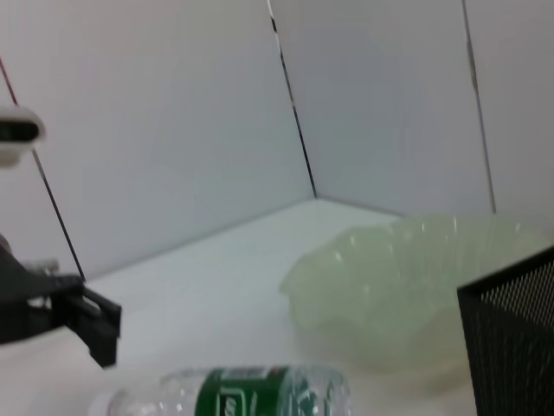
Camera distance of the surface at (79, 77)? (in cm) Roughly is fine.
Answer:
74cm
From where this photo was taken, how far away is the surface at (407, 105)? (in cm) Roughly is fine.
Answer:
62cm
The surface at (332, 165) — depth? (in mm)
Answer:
828mm
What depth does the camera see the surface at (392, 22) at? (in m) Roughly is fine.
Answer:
0.60m
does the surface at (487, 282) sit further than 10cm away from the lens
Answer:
yes
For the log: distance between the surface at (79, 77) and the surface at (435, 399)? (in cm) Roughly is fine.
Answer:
64cm
